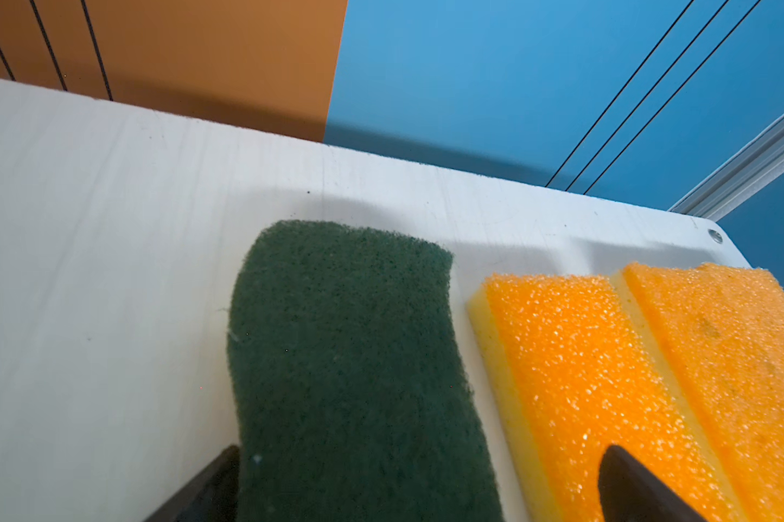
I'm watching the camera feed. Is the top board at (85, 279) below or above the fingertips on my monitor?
above
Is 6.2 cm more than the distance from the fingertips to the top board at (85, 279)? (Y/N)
N
